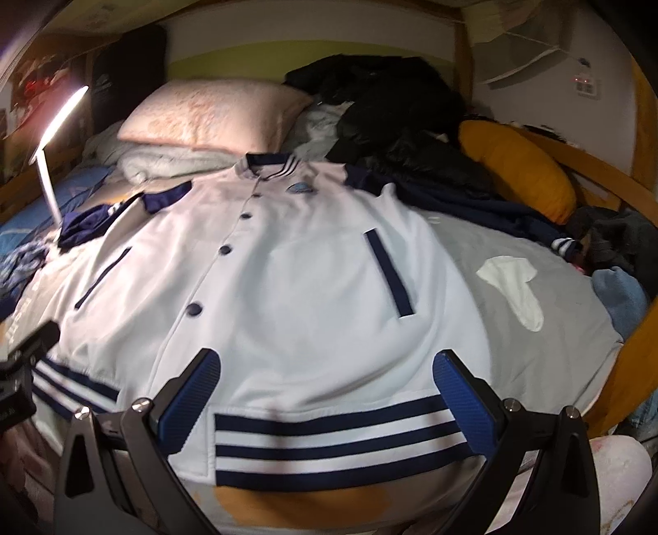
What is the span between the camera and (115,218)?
1.249ft

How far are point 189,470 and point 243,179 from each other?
0.63m

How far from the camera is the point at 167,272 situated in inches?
10.50

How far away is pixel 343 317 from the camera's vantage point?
22.6 cm

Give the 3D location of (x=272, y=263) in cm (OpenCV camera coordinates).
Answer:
(-6.3, -1.7, 29.2)

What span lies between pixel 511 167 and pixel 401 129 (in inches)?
13.68

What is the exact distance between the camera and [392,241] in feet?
1.06

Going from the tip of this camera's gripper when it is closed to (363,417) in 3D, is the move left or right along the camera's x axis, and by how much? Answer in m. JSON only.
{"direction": "right", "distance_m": 0.025}

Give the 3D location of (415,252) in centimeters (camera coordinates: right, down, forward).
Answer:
(11.1, -3.2, 30.1)

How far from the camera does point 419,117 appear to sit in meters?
0.67

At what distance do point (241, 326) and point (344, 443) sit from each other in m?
0.13

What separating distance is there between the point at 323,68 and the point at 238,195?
70.1cm

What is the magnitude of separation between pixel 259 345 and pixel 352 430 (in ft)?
0.33

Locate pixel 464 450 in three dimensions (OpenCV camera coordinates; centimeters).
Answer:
(10.0, 12.6, 13.1)

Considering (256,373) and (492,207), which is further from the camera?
(492,207)

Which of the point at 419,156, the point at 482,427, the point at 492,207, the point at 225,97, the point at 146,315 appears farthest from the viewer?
the point at 225,97

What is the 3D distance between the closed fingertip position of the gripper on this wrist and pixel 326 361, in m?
0.07

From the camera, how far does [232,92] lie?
0.63 meters

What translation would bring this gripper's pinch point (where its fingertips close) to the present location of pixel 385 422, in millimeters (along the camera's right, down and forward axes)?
(41, 66, 26)

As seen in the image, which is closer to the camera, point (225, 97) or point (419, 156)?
point (419, 156)

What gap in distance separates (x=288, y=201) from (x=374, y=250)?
23.5 centimetres

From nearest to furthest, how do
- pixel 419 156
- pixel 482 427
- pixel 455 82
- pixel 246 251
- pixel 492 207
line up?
pixel 482 427, pixel 246 251, pixel 492 207, pixel 419 156, pixel 455 82

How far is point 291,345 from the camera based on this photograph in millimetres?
201

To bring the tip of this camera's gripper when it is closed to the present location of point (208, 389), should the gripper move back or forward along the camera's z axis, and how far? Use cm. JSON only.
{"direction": "back", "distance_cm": 3.7}

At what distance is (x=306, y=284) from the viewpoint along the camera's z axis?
26.4 centimetres

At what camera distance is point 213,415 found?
15.4 cm
